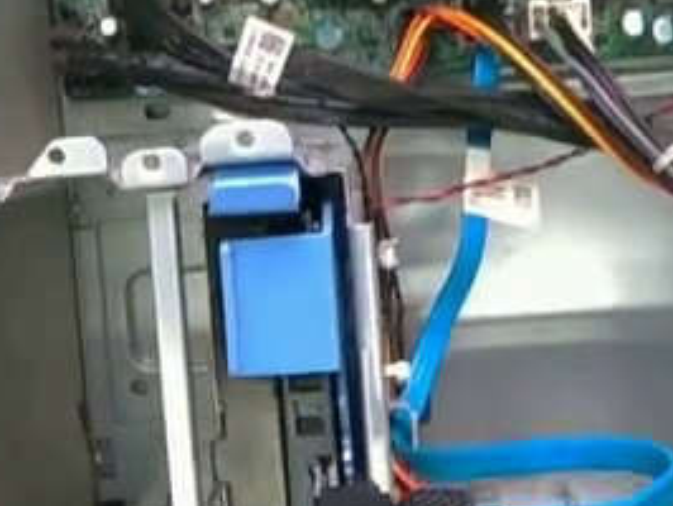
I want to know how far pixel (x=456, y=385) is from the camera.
That's 357 millimetres.
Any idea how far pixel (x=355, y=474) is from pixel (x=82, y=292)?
Straight line: 172 millimetres.
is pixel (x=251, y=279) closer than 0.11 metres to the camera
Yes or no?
No.
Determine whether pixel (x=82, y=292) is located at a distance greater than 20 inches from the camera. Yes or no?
No.
